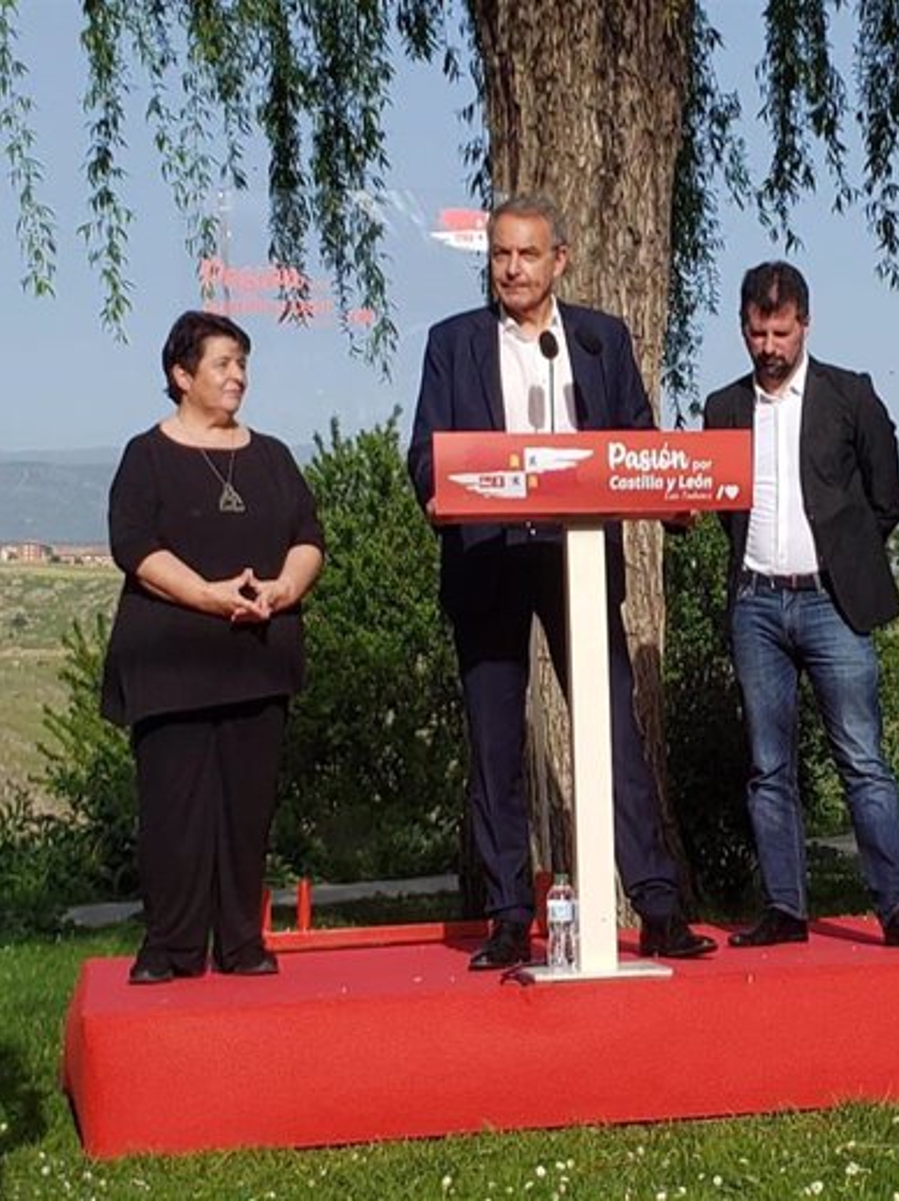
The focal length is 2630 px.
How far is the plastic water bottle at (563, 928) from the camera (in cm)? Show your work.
Edge pixels: (561, 872), (562, 970)
Actual size: about 23.4 cm
Size in the image = sqrt((562 - 561)^2 + (970 - 872)^2) = 98 px
Depth = focal length * actual size / size in the image = 2630 * 23.4 / 98 = 628.0 cm
